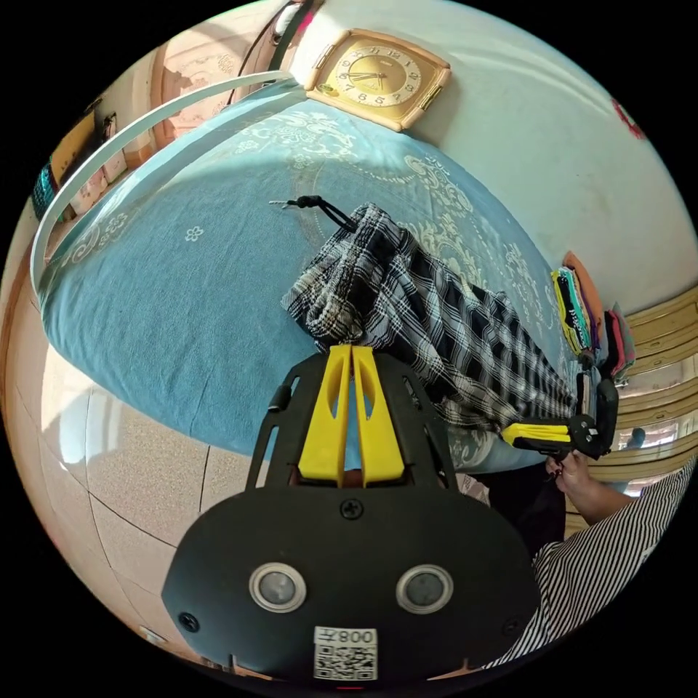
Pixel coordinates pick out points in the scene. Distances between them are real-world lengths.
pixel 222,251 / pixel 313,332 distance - 189 mm
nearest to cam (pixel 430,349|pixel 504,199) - pixel 430,349
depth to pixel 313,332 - 239 mm
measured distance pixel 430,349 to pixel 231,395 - 286 mm
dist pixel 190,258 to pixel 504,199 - 1381 mm
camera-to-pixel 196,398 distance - 201 mm
